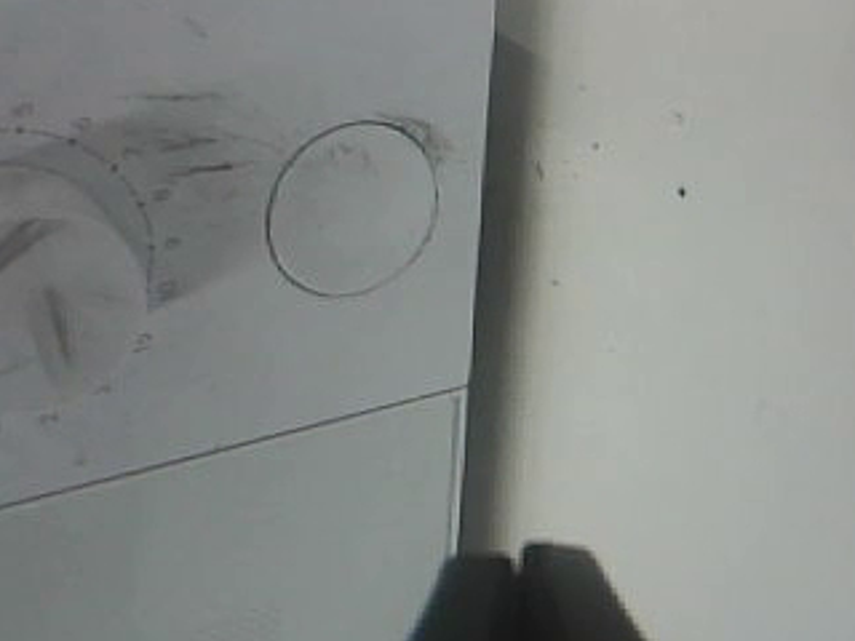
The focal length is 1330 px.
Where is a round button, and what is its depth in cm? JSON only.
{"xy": [354, 209], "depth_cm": 25.1}
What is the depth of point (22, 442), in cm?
23.5
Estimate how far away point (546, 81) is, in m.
0.271
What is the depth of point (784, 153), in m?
0.217
